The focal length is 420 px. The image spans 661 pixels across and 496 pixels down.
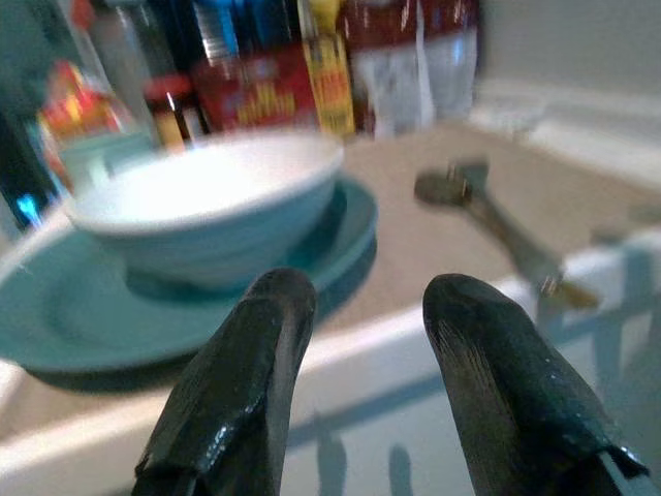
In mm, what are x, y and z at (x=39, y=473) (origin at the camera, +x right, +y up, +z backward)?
(-117, -90, -166)

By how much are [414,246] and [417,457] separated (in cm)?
13.5

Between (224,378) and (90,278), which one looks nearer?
(224,378)

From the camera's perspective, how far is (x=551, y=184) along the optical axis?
320mm

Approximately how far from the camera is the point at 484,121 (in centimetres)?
48.6

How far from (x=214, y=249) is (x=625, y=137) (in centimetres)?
36.8

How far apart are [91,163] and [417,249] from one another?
272 mm

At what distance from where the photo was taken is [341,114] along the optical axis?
20.03 inches

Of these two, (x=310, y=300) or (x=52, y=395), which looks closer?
(x=310, y=300)

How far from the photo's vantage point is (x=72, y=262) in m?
0.271

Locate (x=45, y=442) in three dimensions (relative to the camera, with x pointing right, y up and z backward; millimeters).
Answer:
(-120, -81, -174)

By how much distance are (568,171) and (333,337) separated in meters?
0.252

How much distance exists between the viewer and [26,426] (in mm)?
183

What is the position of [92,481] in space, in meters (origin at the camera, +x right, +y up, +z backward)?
(-0.101, -0.097, -0.173)

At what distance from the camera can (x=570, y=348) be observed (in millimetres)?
266

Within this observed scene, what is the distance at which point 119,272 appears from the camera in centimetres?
27.2

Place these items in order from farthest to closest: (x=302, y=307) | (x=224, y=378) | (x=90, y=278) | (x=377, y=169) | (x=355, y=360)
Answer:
1. (x=377, y=169)
2. (x=90, y=278)
3. (x=355, y=360)
4. (x=302, y=307)
5. (x=224, y=378)

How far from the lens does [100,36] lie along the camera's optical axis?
1.685 feet

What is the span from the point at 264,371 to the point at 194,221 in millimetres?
117

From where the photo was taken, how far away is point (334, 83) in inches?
19.38

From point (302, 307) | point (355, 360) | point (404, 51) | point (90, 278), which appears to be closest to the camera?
point (302, 307)

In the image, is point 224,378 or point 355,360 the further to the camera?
point 355,360

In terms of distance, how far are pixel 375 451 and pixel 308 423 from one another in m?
0.070
